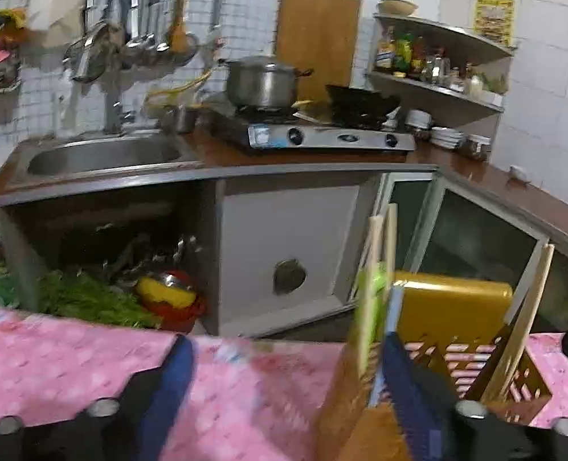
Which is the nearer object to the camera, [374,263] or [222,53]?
[374,263]

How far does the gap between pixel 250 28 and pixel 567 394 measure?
1.496 m

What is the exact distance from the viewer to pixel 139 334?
0.358 m

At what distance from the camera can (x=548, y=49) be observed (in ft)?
3.883

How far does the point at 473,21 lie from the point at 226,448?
216.2cm

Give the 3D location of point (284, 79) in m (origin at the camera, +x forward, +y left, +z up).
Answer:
(1.054, -0.001, 0.484)

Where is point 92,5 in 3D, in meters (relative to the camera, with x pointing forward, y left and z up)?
(0.886, 0.646, 0.779)

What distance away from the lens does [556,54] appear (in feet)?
3.798

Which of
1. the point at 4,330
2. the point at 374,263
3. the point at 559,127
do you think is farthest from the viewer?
the point at 559,127

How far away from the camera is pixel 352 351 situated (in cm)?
22.1

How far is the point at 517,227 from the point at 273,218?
85.3 centimetres

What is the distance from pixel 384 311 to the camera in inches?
8.80

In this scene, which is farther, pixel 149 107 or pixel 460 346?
pixel 149 107

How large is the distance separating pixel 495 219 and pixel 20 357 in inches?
53.93

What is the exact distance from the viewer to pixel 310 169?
100.3 cm

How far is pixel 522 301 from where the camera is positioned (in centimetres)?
104.2

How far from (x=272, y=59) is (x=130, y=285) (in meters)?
0.891

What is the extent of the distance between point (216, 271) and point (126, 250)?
0.363m

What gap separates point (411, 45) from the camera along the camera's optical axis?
148.0 centimetres

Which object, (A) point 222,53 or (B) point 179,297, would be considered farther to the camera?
(A) point 222,53

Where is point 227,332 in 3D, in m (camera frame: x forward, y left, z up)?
(1.174, 0.198, -0.352)

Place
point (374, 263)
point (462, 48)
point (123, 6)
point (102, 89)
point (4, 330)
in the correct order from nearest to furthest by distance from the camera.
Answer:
1. point (374, 263)
2. point (4, 330)
3. point (123, 6)
4. point (102, 89)
5. point (462, 48)

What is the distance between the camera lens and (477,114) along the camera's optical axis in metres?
1.618
